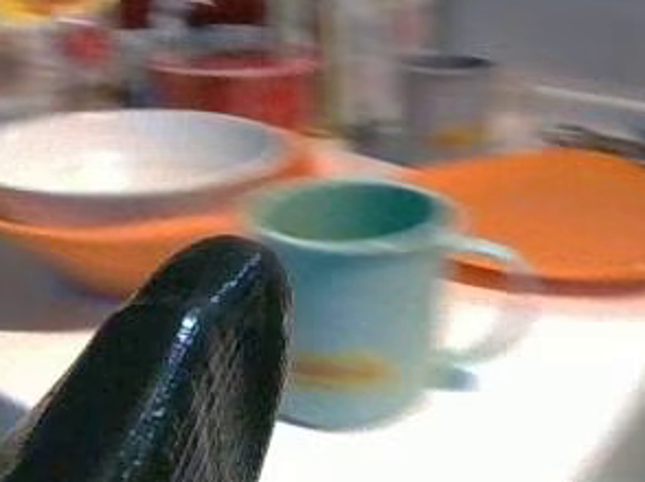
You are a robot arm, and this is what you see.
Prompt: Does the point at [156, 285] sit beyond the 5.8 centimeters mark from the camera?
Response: Yes.

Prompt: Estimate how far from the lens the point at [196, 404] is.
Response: 7.4 centimeters.

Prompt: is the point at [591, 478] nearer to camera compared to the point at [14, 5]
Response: Yes.

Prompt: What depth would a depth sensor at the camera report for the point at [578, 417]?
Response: 36.2 centimeters.

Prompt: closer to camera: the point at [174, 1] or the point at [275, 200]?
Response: The point at [275, 200].

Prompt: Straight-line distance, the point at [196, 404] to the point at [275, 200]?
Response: 31.2 centimeters.

